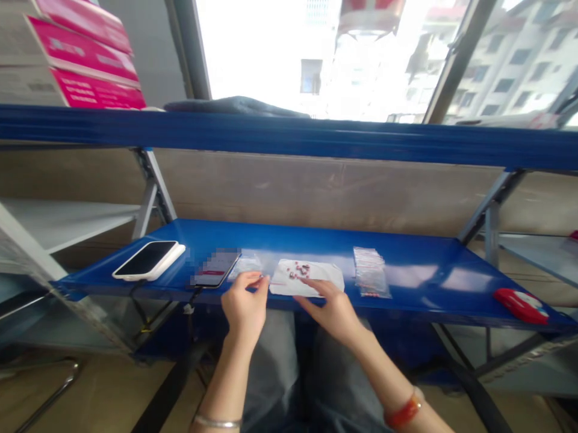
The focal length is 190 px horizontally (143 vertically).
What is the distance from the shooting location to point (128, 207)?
2.319ft

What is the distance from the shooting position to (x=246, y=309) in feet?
0.928

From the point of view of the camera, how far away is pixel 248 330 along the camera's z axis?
269 mm

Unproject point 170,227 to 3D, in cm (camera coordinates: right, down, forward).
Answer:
(-46.1, 6.1, 80.2)

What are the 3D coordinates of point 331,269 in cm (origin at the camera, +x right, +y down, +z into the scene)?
(11.6, 18.8, 49.6)

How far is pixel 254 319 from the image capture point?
0.279 m

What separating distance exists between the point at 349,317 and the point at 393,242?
48.9cm

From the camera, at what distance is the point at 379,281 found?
442 millimetres

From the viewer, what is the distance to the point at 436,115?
63.4 centimetres

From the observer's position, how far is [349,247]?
61.9 cm

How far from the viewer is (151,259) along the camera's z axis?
58.4 cm

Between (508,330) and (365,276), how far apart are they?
1.682ft

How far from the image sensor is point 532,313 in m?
0.337

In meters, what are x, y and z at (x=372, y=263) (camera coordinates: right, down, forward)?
(0.226, 0.168, 0.493)
